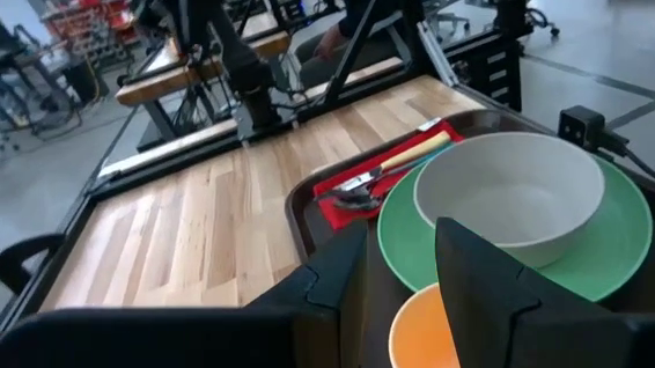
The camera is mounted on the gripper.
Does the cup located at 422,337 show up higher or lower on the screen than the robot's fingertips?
lower
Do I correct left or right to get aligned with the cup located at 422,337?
right
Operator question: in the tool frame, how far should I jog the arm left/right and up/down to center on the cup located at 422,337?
right by 1.0 in, then down by 5.6 in
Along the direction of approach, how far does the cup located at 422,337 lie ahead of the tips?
around 4.4 in
